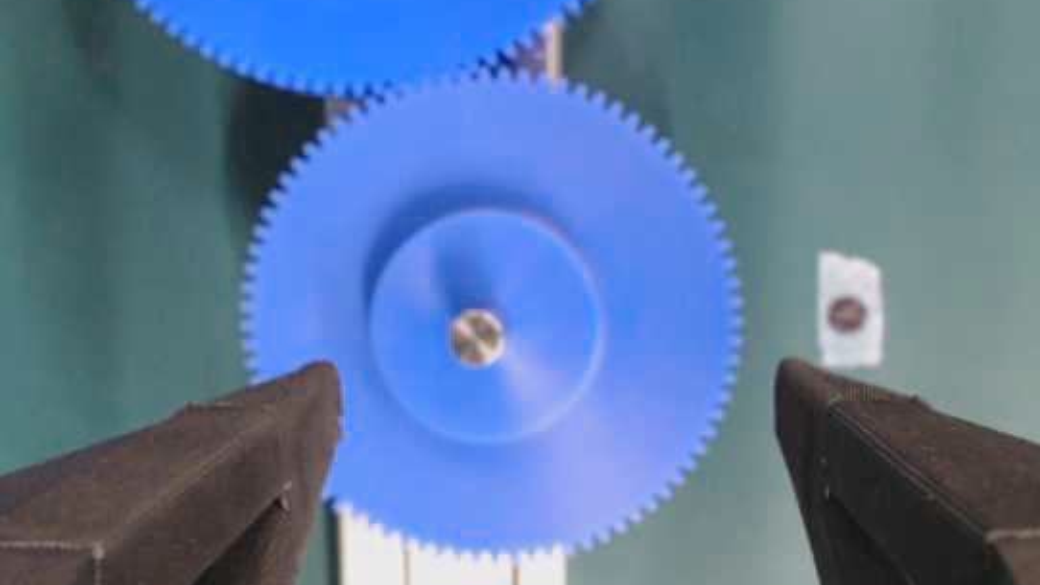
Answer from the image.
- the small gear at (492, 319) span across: 0.115m
